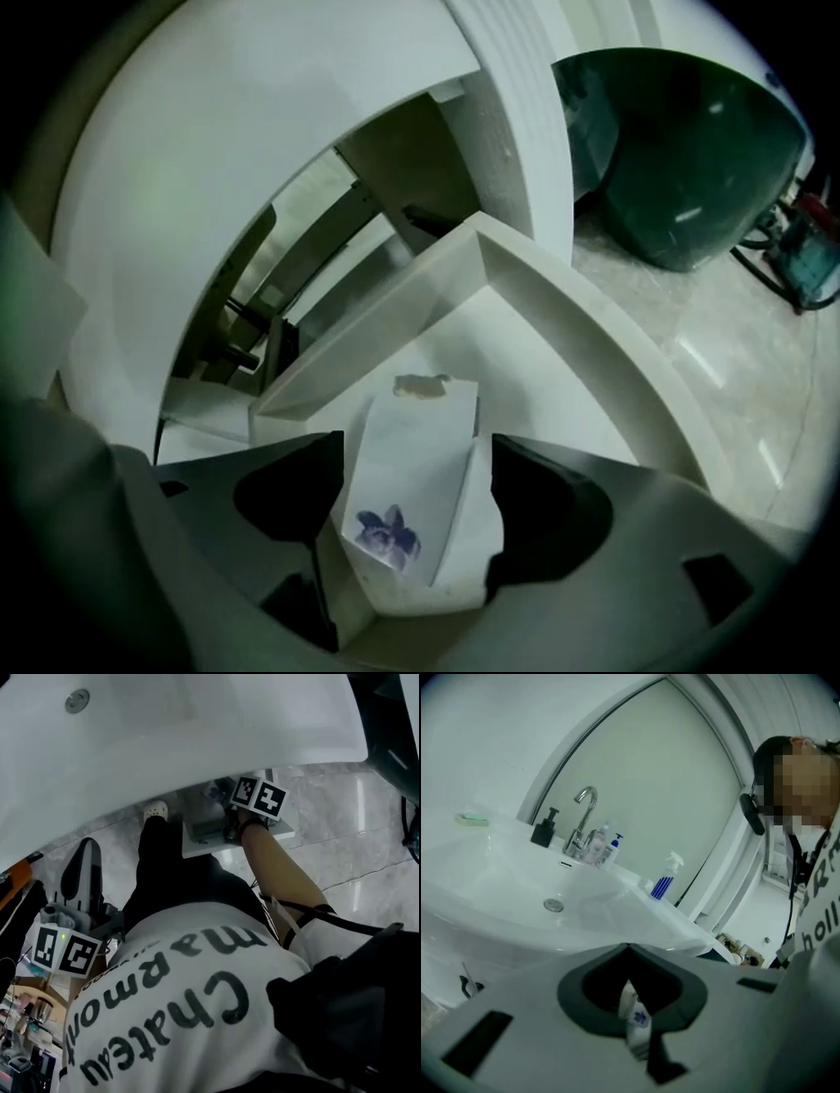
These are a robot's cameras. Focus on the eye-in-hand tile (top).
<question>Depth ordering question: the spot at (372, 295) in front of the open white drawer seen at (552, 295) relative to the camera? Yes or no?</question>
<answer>no</answer>
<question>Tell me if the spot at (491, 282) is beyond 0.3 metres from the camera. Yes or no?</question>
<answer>no</answer>
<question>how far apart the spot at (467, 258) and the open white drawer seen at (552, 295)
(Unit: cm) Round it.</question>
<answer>They're about 6 centimetres apart.</answer>
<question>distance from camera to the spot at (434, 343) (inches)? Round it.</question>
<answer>I'd say 6 inches.</answer>
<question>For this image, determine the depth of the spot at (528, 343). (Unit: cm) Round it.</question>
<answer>Roughly 13 centimetres.</answer>
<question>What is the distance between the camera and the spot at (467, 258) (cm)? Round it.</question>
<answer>The depth is 12 centimetres.</answer>
